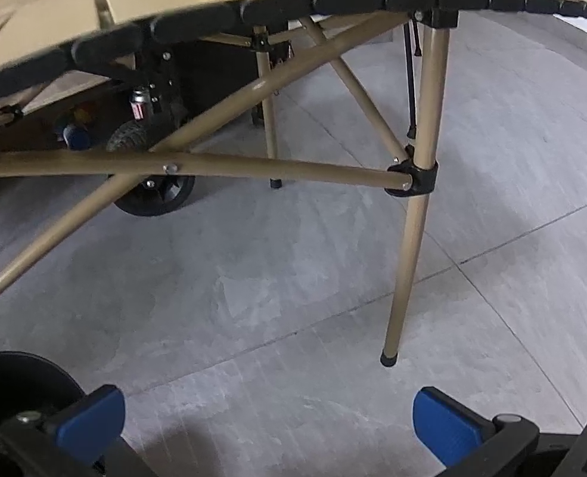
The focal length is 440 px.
estimated depth of the point at (229,260): 732 mm
the point at (476,403) or the point at (24,174) farther away: the point at (476,403)
true distance the point at (476,403) to the point at (229,260): 447 mm
direct distance the point at (90,107)–the point at (24,174): 1024 mm
spatial distance the point at (50,95) to the point at (30,465): 742 mm
range to the point at (50,95): 643 mm
closer to camera (the point at (2,445) vs the point at (90,107)): the point at (2,445)
